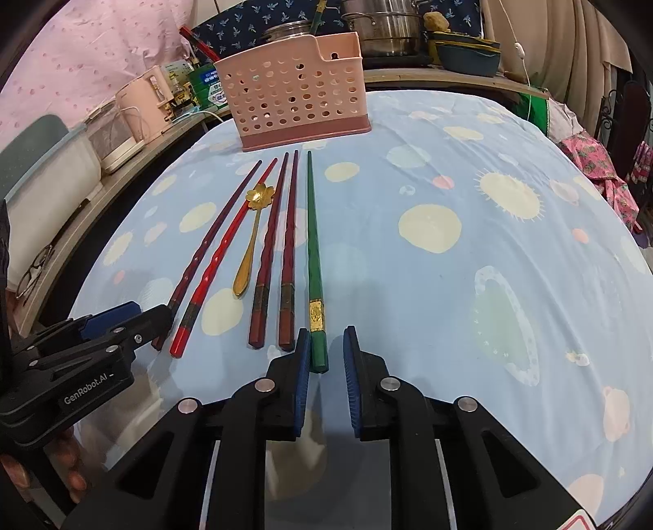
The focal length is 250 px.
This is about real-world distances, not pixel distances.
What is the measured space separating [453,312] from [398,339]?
1.35 inches

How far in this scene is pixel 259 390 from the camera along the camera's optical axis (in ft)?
0.232

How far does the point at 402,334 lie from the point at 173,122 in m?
0.974

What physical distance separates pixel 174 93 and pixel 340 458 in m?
1.283

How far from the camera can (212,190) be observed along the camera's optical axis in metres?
0.267

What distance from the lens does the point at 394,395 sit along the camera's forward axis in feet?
0.216

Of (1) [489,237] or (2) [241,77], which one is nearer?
(1) [489,237]

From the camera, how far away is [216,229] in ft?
0.693

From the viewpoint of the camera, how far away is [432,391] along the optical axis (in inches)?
4.00

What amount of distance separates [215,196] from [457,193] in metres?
0.245

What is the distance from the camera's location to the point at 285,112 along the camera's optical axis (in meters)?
0.274

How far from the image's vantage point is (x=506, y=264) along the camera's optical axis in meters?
0.132

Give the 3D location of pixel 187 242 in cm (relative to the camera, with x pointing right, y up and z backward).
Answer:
(-13.4, 3.0, -21.3)

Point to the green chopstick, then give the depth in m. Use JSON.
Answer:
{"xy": [313, 253], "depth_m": 0.167}

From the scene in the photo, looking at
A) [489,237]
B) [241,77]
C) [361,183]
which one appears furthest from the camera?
[241,77]

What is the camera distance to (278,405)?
2.69 inches

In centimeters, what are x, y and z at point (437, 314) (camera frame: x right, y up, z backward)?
(5.8, -2.1, -12.5)

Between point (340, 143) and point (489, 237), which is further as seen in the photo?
point (340, 143)
